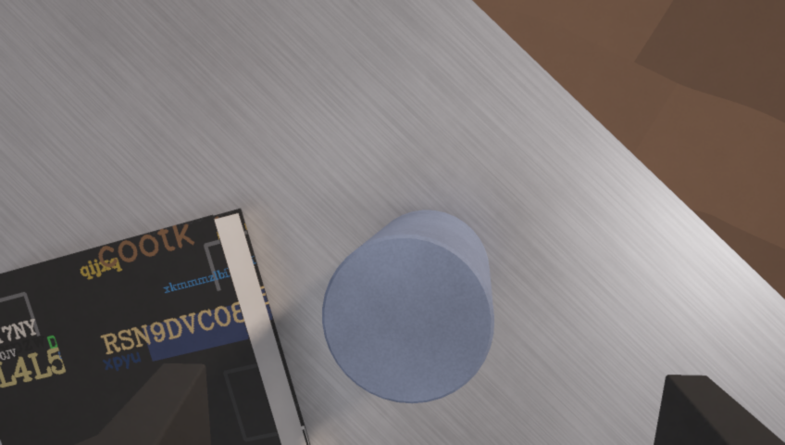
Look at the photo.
How far do I shift left or right to line up with the cylinder? (Unit: centimetres)
0.2 cm left
I need the distance between the fingertips and the point at (343, 149). (Unit: centimetres)
15.4 cm
How far past the fingertips, in the pointing direction, is the cylinder? (Unit: centimetres)
6.3 cm
In this wrist-cam shot, is the point at (23, 178) on the left or the right side of the fingers?
Left
How far must the end effector travel sideways and vertically to aim directly at the point at (554, 39)? (Unit: centimetres)
5.7 cm right, 7.5 cm up
How far does the hand need to go straight ahead to be even with the point at (554, 39)? (Unit: centimetres)
14.3 cm
How far is the point at (23, 178) beyond where the jaws currently end, along the gripper axis? (Unit: centimetres)
16.9 cm
